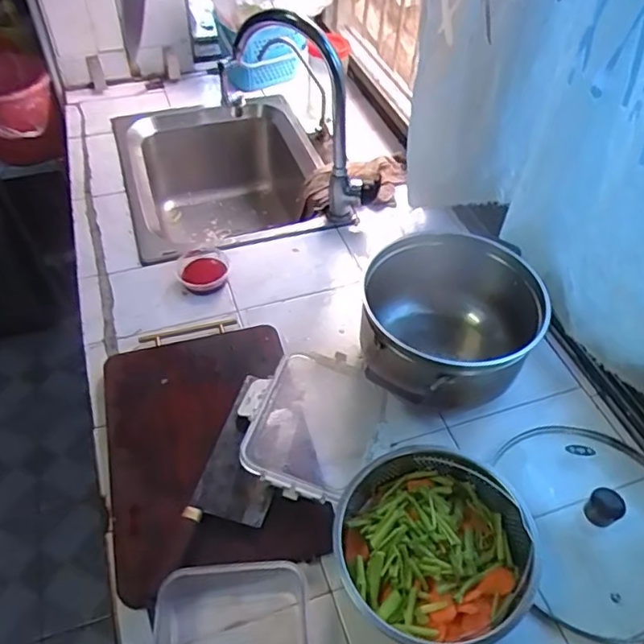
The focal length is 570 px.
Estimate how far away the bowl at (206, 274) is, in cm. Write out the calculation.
Edge pixels: (177, 271), (229, 271)
Actual size ≈ 8.5 cm
Apparent size = 229 − 177 = 52 px
Depth = focal length × actual size / apparent size = 570 × 8.5 / 52 = 93.2 cm
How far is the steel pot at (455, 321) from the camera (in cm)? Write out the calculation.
Edge pixels: (360, 319), (551, 319)
Actual size ≈ 26.4 cm
Apparent size = 551 − 360 = 191 px
Depth = focal length × actual size / apparent size = 570 × 26.4 / 191 = 78.8 cm
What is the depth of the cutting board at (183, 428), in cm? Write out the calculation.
Edge pixels: (165, 344), (230, 563)
Actual size ≈ 29.1 cm
Apparent size = √((230 − 165)² + (563 − 344)²) = 228 px
Depth = focal length × actual size / apparent size = 570 × 29.1 / 228 = 72.8 cm
